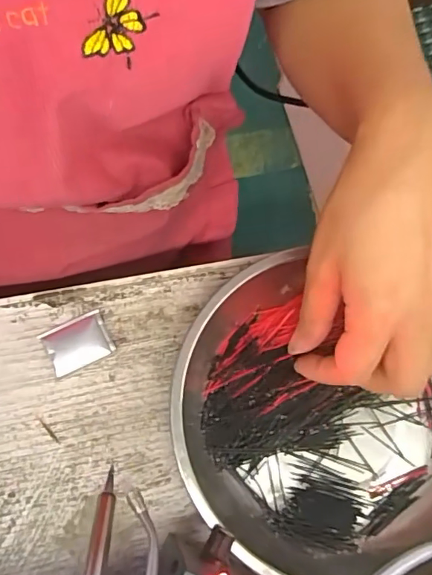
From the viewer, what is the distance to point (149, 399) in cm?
28.7

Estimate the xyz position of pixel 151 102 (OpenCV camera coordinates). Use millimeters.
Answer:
(-38, -101, 275)

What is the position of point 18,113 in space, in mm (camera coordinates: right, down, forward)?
(-100, -86, 235)

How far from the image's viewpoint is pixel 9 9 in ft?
0.678

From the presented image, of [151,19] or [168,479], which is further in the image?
[168,479]

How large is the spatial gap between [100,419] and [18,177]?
0.488 ft

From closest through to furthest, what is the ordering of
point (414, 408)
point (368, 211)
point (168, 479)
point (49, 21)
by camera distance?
point (49, 21) < point (368, 211) < point (168, 479) < point (414, 408)

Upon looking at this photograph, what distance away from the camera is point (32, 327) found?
0.940 ft

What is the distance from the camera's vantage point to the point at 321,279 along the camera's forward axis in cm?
26.6

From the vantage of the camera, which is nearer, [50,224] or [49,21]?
[49,21]

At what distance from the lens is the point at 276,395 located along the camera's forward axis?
29.2cm

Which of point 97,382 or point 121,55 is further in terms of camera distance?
point 97,382

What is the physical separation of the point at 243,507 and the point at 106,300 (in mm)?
147

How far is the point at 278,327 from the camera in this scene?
30.3 centimetres

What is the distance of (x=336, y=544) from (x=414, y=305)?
0.464ft

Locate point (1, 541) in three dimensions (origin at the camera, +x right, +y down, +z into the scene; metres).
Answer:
(-0.123, 0.147, 0.251)

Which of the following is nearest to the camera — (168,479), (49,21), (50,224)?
(49,21)

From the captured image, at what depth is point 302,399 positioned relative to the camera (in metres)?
0.295

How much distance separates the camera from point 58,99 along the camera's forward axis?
0.232 meters

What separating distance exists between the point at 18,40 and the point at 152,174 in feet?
0.428

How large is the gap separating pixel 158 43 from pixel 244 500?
24.7 centimetres

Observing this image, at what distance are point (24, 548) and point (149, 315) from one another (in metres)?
0.156

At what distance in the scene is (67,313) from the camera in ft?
0.958
